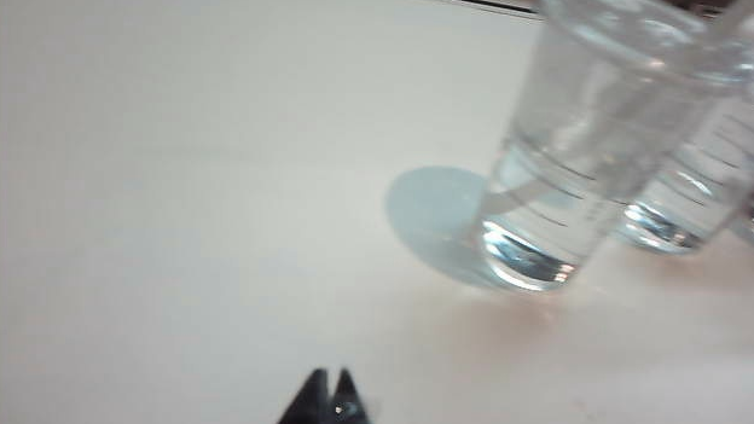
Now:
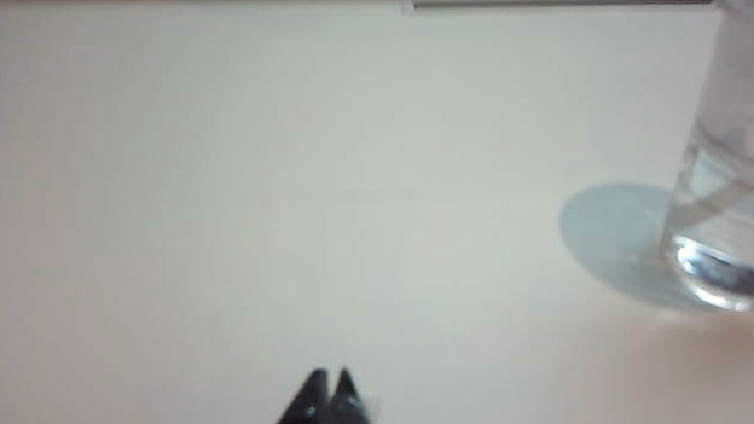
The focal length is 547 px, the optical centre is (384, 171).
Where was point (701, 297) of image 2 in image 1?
[501, 277]
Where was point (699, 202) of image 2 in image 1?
[508, 192]
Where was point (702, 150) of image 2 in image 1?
[514, 146]
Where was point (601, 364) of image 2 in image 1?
[408, 338]
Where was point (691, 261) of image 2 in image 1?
[497, 245]
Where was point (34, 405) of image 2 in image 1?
out of view
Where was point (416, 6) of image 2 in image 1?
out of view
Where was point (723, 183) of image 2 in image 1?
[529, 177]
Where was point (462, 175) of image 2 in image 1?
[299, 147]
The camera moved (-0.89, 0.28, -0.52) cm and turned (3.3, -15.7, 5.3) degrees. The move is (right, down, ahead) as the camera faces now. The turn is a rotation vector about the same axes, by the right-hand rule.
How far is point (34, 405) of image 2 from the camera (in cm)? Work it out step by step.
Match in image 1: out of view, so can't triangulate
Depth by eye ~ 23.7 cm
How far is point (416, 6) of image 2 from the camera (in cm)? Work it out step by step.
Match in image 1: out of view, so can't triangulate
Depth by eye ~ 63.7 cm
